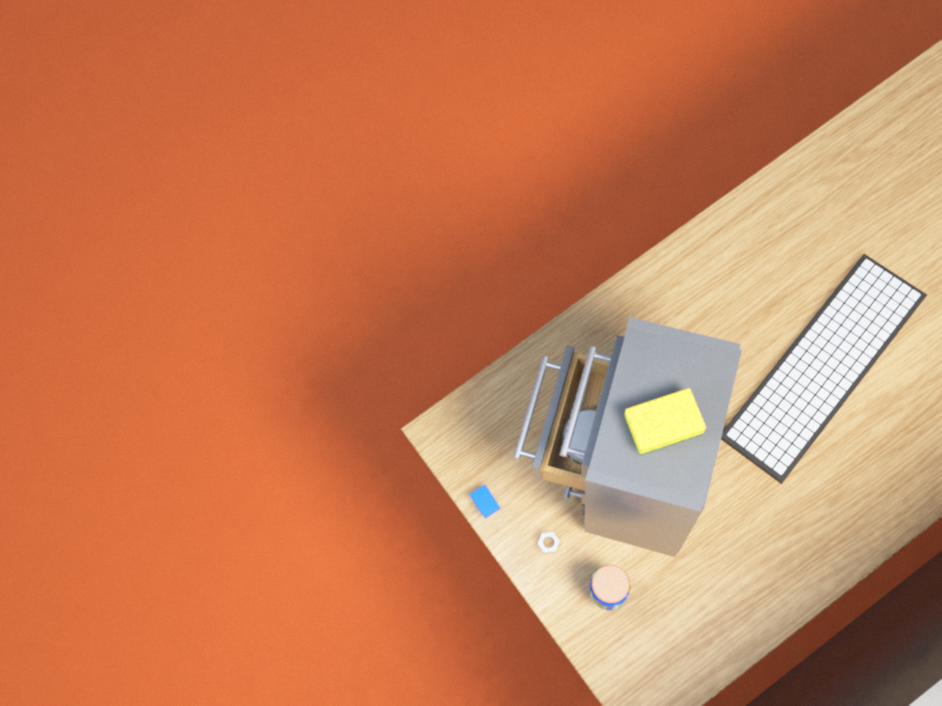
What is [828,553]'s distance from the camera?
177.1cm

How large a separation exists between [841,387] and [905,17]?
1.68m

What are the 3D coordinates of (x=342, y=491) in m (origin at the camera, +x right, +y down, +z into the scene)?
(-0.330, 0.356, 2.758)

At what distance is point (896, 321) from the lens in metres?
1.87

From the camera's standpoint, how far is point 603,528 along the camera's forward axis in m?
1.73

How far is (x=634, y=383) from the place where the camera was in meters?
1.47

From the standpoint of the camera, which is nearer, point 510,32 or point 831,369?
point 831,369

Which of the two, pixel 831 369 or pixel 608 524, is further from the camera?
pixel 831 369

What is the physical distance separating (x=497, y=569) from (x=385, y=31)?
5.335 ft

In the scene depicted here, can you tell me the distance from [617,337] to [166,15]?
2.36 m

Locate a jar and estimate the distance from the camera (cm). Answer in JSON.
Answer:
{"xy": [610, 587], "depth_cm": 168.3}

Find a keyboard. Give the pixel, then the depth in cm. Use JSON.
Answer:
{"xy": [821, 368], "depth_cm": 186.0}

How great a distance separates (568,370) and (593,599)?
1.323 ft

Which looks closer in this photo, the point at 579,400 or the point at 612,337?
the point at 579,400

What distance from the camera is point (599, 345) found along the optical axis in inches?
75.89

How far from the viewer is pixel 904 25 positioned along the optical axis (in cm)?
303.8

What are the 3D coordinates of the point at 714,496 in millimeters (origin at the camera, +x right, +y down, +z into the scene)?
(413, 244, 1820)

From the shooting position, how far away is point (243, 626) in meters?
2.67

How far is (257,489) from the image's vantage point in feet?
9.13
